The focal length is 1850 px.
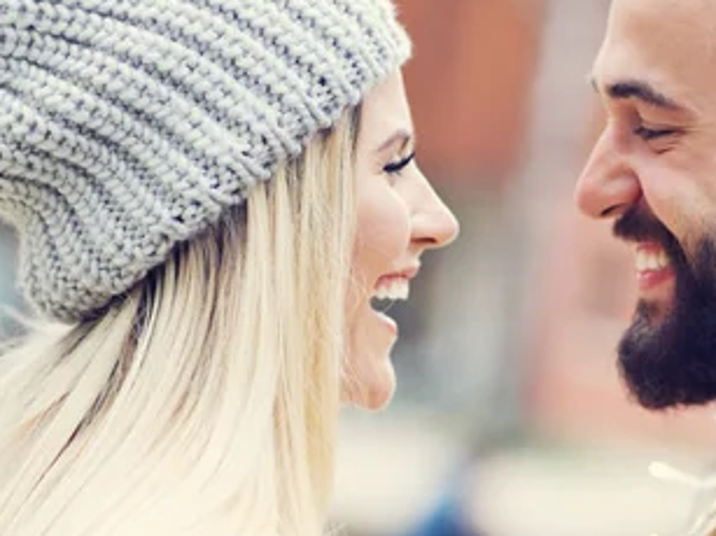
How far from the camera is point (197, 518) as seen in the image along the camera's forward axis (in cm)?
242

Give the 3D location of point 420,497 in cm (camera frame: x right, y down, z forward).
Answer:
(43, 155, 1250)

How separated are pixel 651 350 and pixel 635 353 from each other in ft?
0.13

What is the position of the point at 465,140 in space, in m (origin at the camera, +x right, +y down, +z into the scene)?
(1.89, -2.24, 32.55)

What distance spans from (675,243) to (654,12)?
0.40m

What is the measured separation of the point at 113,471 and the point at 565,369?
25.7 metres

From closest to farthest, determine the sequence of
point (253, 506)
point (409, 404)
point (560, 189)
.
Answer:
point (253, 506), point (560, 189), point (409, 404)

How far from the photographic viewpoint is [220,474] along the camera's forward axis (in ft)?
8.19

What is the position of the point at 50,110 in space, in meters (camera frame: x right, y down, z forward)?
(-0.43, -0.22, 2.62)

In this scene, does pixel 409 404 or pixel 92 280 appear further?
pixel 409 404

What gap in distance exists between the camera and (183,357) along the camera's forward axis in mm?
2637

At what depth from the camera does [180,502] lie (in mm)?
2437

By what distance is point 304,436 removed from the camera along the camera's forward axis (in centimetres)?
268

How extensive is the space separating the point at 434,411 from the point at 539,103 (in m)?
7.76

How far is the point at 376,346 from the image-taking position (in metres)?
3.00

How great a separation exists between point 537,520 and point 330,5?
1063 centimetres

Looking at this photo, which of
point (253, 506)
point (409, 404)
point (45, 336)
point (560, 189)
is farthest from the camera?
point (409, 404)

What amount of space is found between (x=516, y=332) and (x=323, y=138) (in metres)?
17.6

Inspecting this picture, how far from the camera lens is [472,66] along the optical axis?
107 feet

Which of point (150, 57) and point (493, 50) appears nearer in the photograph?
point (150, 57)

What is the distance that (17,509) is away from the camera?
2589mm

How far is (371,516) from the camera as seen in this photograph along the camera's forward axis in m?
12.1

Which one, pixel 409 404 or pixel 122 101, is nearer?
pixel 122 101
